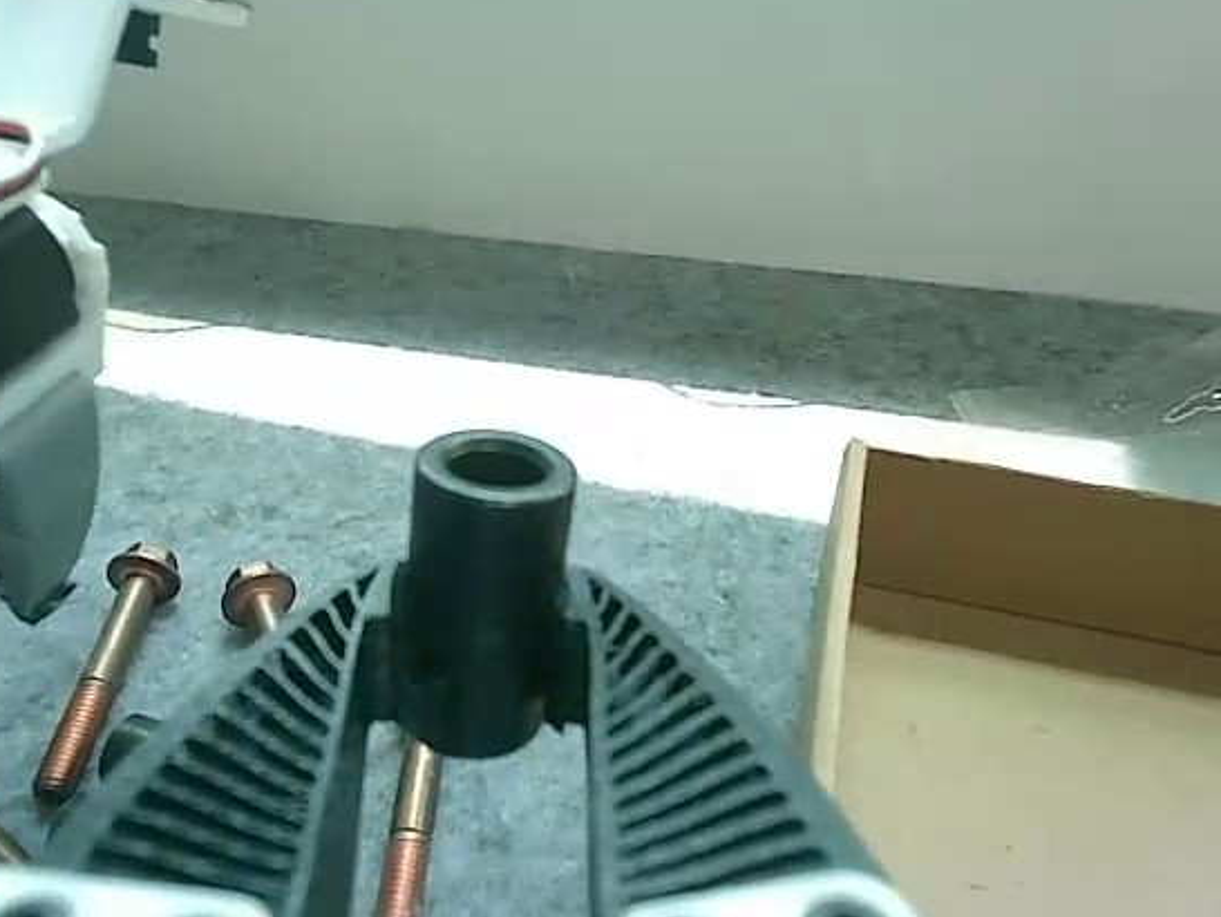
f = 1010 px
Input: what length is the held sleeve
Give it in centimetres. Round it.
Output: 4cm
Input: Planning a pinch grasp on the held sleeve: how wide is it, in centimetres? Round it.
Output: 2cm
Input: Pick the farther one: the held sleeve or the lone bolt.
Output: the lone bolt
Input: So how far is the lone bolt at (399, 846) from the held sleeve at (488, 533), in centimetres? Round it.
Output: 14cm
